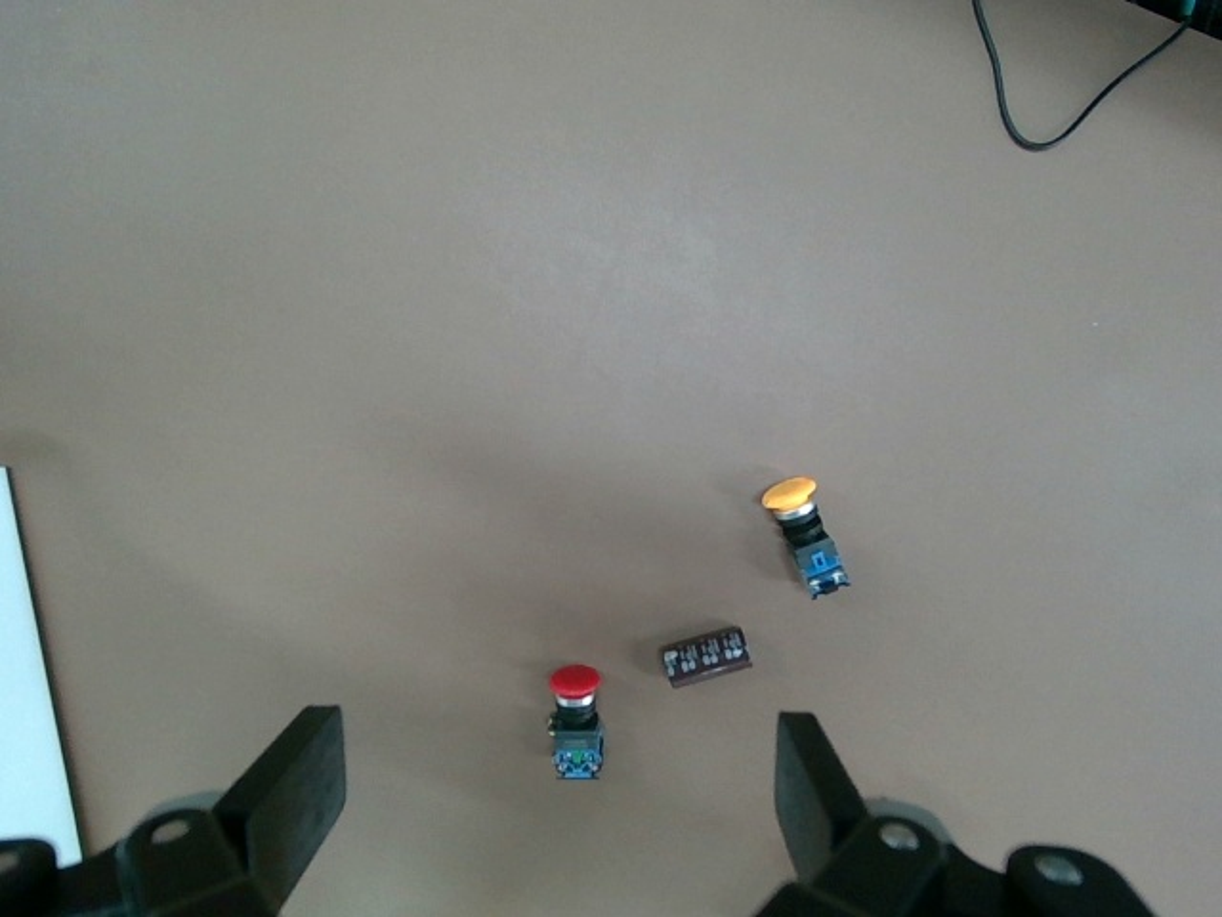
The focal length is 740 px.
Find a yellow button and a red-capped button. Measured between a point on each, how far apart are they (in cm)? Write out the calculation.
Yellow button: pixel (783, 497), depth: about 50.5 cm
Red-capped button: pixel (575, 682), depth: about 54.1 cm
Gap across the image: about 19.9 cm
Depth gap = 54.1 - 50.5 = 3.6 cm
Straight-line distance = sqrt(gap across the image^2 + depth gap^2) = sqrt(19.9^2 + 3.6^2) = 20.2 cm
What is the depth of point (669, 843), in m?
0.579
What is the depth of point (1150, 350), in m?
0.514
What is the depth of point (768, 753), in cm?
56.6
